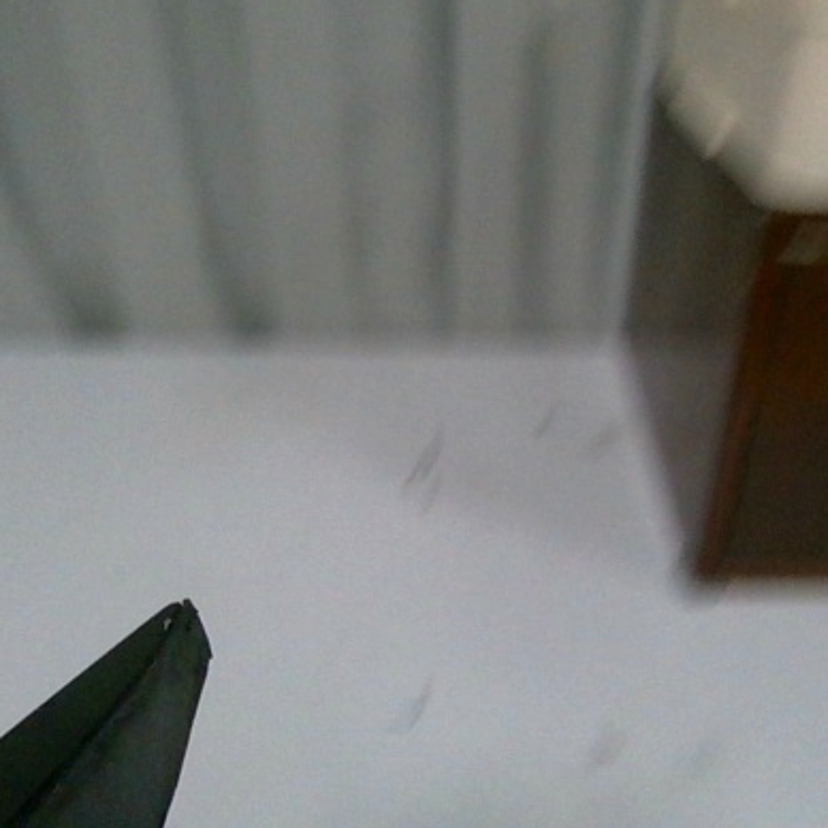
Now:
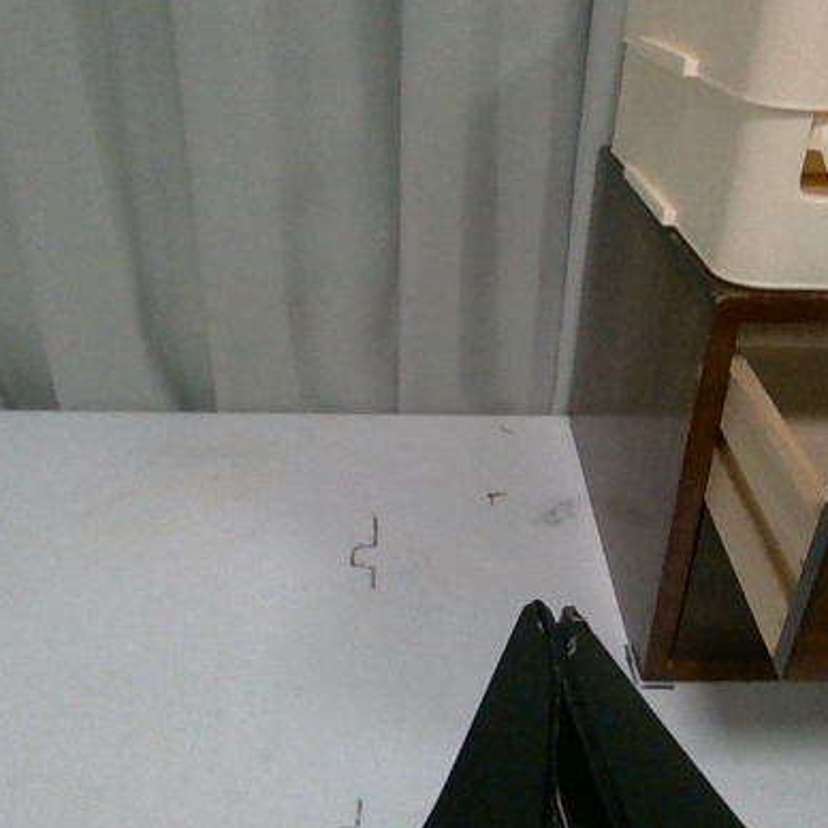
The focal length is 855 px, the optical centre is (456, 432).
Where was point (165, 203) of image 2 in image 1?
[227, 138]
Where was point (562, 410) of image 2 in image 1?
[616, 333]
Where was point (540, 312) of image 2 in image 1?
[593, 238]
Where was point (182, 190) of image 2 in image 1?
[242, 125]
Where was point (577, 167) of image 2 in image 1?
[629, 91]
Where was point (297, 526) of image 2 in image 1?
[360, 447]
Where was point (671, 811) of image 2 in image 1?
on the gripper
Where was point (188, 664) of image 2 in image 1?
[264, 573]
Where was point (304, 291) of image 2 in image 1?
[361, 222]
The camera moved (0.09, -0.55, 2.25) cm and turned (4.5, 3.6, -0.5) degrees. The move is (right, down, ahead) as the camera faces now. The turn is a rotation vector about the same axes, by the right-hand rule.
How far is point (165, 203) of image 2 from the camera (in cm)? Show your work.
Same point in image 1: (227, 138)
Lens distortion: small
Without the rotation = (227, 138) rotated by (-4.5, -3.6, 0.5) degrees = (177, 204)
Disparity in x = 177 - 165 = 12 px
Pixels from centre = 177 - 456 = -279 px
Depth = (focal length × move right - pixels from centre × move ahead) / disparity = (855 × 0.09 - (-279) × 2.25) / 12 = (76.95 - (-627.75)) / 12 = 704.7 / 12 = 58.7 cm
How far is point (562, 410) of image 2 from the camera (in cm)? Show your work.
Same point in image 1: (616, 333)
Lens distortion: small
Without the rotation = (616, 333) rotated by (-4.5, -3.6, 0.5) degrees = (561, 402)
Disparity in y = 402 - 410 = -8 px, too small to triangulate
Estimated depth ≈ 68.1 cm
